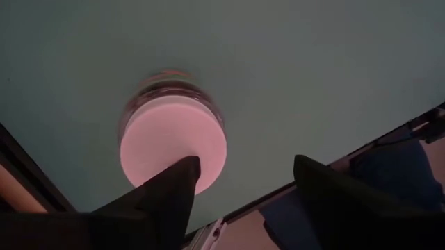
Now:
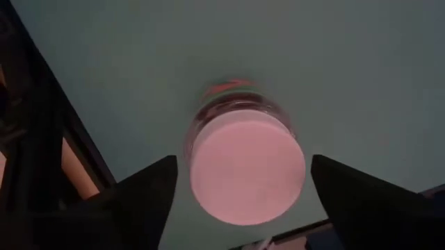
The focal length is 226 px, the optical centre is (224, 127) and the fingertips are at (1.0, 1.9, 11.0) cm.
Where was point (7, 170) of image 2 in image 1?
out of view
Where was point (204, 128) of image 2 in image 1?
[134, 114]
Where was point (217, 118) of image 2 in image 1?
[146, 103]
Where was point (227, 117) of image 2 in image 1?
[155, 101]
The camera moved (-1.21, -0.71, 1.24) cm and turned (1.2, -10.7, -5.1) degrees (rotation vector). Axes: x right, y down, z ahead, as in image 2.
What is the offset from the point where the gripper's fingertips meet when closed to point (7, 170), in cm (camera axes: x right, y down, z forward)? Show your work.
In image 1: out of view, so can't triangulate
Estimated depth ~ 12.2 cm
Right of the camera ~ -11.9 cm
Down from the camera ~ 2.4 cm
From the fingertips = (right, down, depth) - fingertips = (-11.9, 2.4, 12.2) - (1.0, 1.9, 11.0) = (-12.9, 0.5, 1.2) cm
Would the fingertips close on that exact spot? no
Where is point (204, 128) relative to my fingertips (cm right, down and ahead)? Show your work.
In image 1: (134, 114)
Lens distortion: small
Corrected for the turn = (134, 114) rotated by (-1.2, 10.7, 5.1) degrees = (181, 114)
Parallax in x = 181 - 204 = -23 px
Pixels from centre = 181 - 224 = -43 px
Depth = (focal length * move right - pixels from centre * move ahead) / parallax = (226 * (-1.21) - (-43) * 1.24) / (-23) = (-273.46 - (-53.32)) / (-23) = -220.14 / (-23) = 9.6 cm
Right of the camera = (x - centre x) * depth / focal length = (204 - 224) * 9.6 / 226 = -0.8 cm
Down from the camera = (y - centre y) * depth / focal length = (128 - 127) * 9.6 / 226 = 0.0 cm
From the fingertips = (right, down, depth) - fingertips = (-0.8, 0.0, 9.6) - (1.0, 1.9, 11.0) = (-1.8, -1.9, -1.4) cm
Would the fingertips close on that exact spot? no
